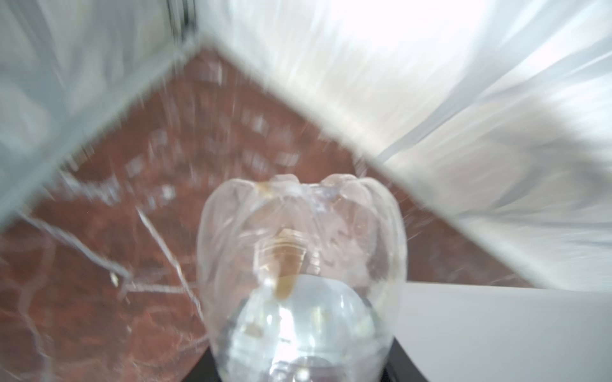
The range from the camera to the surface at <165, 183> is 24 cm.
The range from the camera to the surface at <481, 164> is 33 cm.
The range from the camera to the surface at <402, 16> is 23 cm.
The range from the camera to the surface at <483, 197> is 38 cm.
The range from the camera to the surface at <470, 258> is 39 cm.
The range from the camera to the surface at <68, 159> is 22 cm.
